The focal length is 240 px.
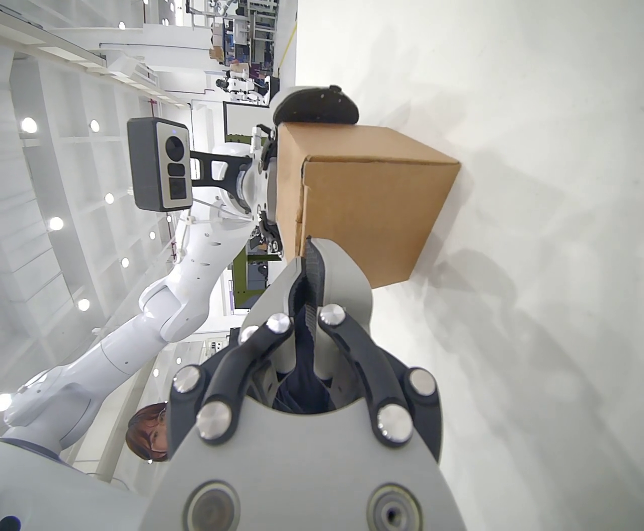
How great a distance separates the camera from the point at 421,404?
2.47 inches

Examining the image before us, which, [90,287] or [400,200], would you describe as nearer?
[400,200]

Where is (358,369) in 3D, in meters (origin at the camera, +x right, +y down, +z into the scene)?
(0.012, 0.032, 0.067)

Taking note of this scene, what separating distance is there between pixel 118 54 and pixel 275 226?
20.446 ft

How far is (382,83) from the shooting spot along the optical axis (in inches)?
6.84

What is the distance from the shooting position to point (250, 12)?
11.774 feet

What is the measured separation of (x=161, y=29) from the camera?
3826 millimetres

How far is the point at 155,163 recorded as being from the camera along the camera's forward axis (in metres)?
0.17

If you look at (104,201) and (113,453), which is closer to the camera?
(113,453)

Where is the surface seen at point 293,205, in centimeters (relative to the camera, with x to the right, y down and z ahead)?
(-1.1, -2.7, 12.4)

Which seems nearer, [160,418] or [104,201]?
[160,418]

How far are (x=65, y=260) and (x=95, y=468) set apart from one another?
11.214 ft

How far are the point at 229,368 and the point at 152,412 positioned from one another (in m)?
1.16

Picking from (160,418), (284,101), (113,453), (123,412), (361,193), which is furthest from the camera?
(123,412)

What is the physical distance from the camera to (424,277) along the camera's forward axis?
0.469 feet

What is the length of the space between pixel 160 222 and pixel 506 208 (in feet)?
25.74

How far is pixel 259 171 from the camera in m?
0.21

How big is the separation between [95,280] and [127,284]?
1.04 m

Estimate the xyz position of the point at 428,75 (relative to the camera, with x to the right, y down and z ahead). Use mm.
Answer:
(64, -102, 127)

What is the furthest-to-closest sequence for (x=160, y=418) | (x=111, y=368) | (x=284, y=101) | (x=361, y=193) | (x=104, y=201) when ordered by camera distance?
(x=104, y=201) > (x=160, y=418) > (x=111, y=368) > (x=284, y=101) > (x=361, y=193)

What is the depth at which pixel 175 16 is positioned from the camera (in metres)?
4.66

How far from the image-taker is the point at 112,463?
346.3cm

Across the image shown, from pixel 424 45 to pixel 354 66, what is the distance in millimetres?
110
